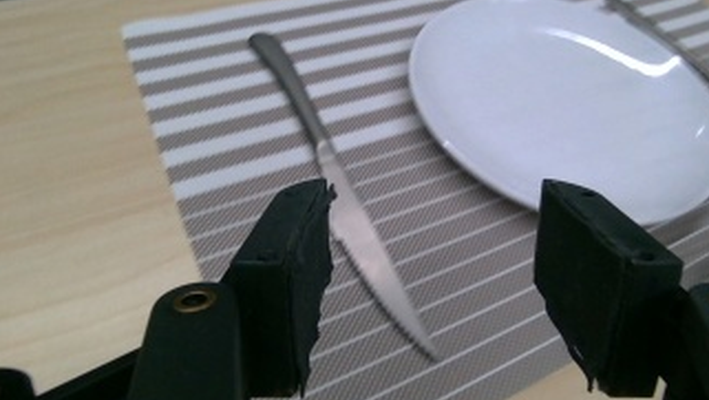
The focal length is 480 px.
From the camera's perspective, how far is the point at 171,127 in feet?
0.91

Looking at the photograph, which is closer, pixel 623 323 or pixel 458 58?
pixel 623 323

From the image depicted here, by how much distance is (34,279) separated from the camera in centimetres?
22.3

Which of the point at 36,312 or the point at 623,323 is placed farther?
the point at 36,312

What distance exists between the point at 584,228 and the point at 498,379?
0.479ft

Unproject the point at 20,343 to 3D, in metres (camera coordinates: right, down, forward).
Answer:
(-0.135, 0.058, 0.207)

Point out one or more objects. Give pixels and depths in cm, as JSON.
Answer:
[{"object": "knife", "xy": [354, 228], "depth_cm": 24.3}, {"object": "plate", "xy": [568, 100], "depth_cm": 30.1}]

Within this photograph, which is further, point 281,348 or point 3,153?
point 3,153

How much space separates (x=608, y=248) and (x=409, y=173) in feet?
0.64

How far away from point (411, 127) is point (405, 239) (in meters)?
0.08

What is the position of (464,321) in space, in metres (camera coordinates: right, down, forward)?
(0.051, 0.056, 0.218)

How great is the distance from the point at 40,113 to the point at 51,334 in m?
0.13

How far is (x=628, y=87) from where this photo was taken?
0.31 metres

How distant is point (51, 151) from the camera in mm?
264

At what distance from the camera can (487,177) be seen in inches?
9.66

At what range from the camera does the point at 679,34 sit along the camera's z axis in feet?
1.18

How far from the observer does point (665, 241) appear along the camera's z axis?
0.25m

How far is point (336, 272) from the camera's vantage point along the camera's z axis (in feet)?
0.76
